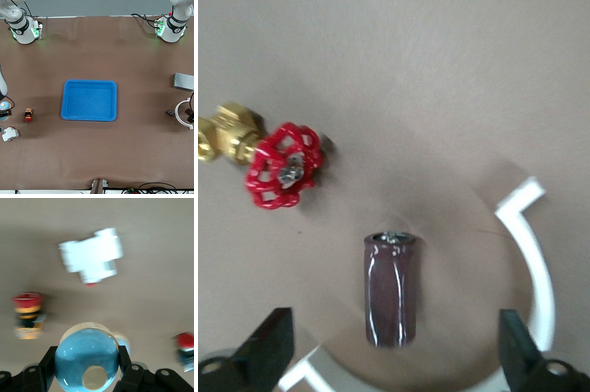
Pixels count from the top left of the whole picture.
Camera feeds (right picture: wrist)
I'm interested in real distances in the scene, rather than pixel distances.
<question>Give an estimate of the distance between the spot at pixel 286,227 and the spot at pixel 387,235. Tell me briefly.</question>
<answer>About 7.2 cm.</answer>
<question>If I'm looking through this camera, how far away is the spot at pixel 318,364? Tell me briefly.</question>
<answer>About 22.8 cm.</answer>
<question>Can you see whether the spot at pixel 229,304 or the dark cylindrical electrolytic capacitor at 390,288 is farther from the camera? Answer in a sentence.</question>
<answer>The spot at pixel 229,304 is further.</answer>
<question>What is the depth value of the spot at pixel 286,227? Answer in a sentence.</question>
<answer>That's 23.9 cm.</answer>
<question>distance from camera to the spot at pixel 387,235? Answer in a sentence.</question>
<answer>It's roughly 21.1 cm from the lens.</answer>
<question>Compute the depth of the spot at pixel 494,1 in camera coordinates. Tell me briefly.</question>
<answer>18.6 cm from the camera.</answer>
<question>Estimate the camera's range to the spot at pixel 515,9. Answer in a sentence.</question>
<answer>It's about 18.4 cm away.</answer>
